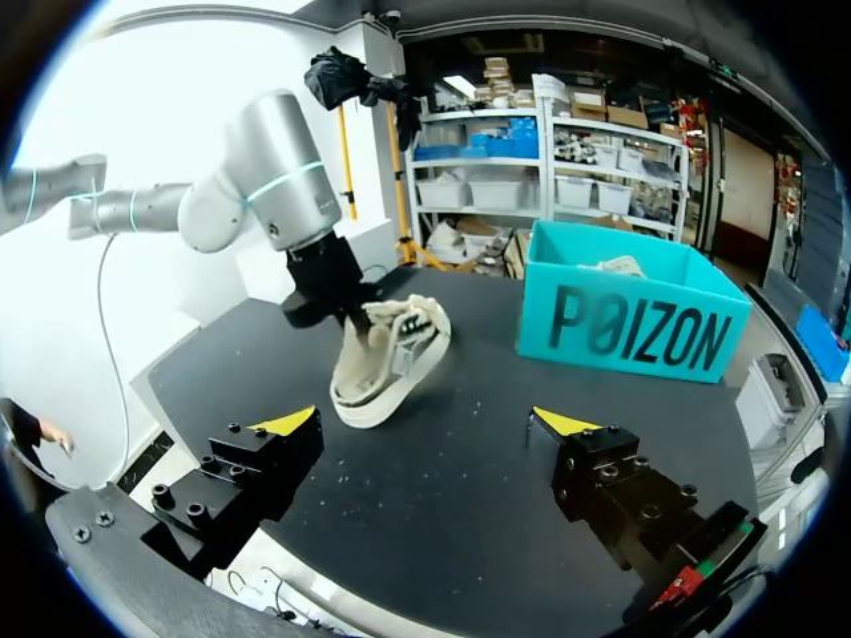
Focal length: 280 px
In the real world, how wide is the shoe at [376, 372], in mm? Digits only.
128
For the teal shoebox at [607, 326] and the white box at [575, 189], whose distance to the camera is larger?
white box
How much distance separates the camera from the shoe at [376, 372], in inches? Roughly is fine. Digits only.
14
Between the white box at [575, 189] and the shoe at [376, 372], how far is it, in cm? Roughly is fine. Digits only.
211
